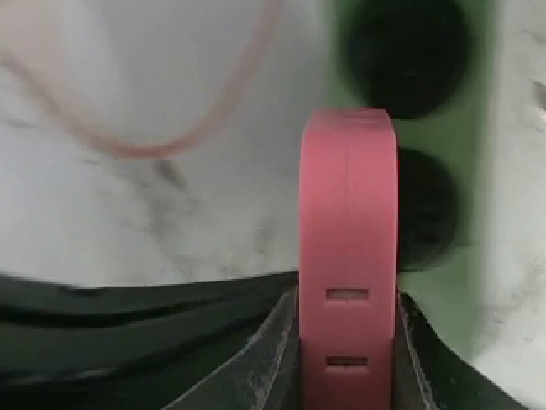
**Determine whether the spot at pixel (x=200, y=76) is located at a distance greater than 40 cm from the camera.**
no

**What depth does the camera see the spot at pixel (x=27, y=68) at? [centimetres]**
Its depth is about 24.1 cm.

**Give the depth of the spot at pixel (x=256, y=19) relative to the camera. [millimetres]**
Roughly 214 mm from the viewpoint.

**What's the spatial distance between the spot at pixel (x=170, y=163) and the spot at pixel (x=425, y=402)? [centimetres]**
About 16.7 cm, straight-line.

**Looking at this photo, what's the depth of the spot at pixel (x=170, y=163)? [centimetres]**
It's roughly 23.5 cm from the lens.

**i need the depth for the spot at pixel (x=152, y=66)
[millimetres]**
Roughly 228 mm from the viewpoint.

